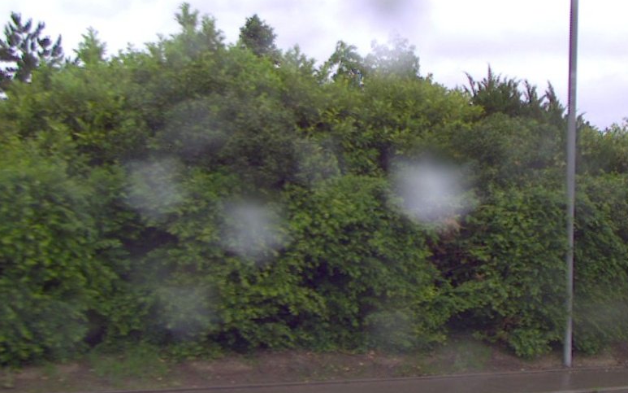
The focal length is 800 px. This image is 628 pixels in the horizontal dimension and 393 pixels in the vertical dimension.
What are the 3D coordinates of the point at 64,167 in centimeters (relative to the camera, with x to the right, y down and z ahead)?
(-367, -40, 1192)

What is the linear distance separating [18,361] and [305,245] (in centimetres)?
420

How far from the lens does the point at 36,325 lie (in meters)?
9.94

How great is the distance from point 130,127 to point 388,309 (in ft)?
15.6

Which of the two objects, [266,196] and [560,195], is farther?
[560,195]

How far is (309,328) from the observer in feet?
40.6

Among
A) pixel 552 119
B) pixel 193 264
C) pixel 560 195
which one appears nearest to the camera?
pixel 193 264

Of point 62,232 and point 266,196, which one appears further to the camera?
point 266,196

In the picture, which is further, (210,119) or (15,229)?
(210,119)

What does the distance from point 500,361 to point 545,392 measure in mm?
2004

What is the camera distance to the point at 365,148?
15152mm

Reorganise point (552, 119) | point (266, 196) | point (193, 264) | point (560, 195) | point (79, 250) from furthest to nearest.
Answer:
point (552, 119)
point (560, 195)
point (266, 196)
point (193, 264)
point (79, 250)

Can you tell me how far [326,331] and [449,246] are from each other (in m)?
2.85

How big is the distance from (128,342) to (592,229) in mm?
8667

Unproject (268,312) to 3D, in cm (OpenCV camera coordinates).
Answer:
(-69, 168, 1198)

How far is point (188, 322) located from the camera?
36.4 ft

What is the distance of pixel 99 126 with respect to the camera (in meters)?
12.2

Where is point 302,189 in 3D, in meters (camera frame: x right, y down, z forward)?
(-0.17, -0.08, 12.08)

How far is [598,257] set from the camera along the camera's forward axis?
14.8m

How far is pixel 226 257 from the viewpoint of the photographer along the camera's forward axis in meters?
11.1

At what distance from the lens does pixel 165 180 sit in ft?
36.9

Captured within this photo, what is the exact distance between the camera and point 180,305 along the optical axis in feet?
35.3

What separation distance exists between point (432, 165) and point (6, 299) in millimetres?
8290
